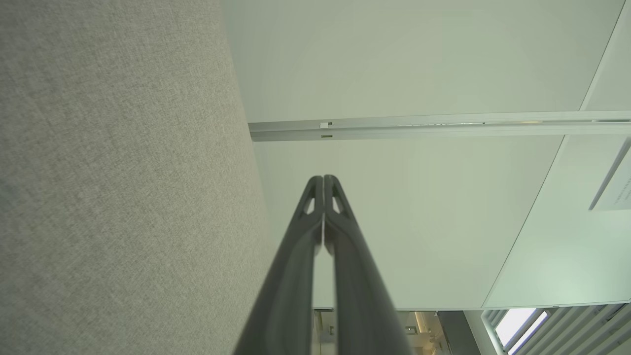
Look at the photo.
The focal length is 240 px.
Taking depth into account, what's the distance between the surface at [508, 225] and the surface at [553, 23]? Use metres. Number only.
0.675

Check if the surface at [370, 152] is closer to camera than the surface at [84, 222].
No.

From where this photo was taken, how far away is the surface at [553, 23]? Use metres. Number only.
0.572

